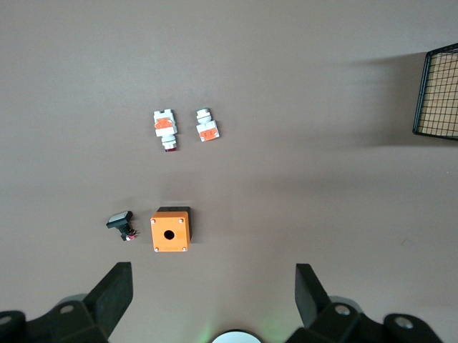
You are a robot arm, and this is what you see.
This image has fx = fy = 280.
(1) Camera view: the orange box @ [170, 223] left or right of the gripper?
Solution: left
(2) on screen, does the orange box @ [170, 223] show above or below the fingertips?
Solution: above
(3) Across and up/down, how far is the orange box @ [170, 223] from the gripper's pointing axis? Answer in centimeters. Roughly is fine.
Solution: left by 11 centimetres; down by 7 centimetres
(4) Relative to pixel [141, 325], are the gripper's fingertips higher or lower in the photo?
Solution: higher
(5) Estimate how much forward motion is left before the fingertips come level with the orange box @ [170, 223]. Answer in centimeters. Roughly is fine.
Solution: 40 centimetres
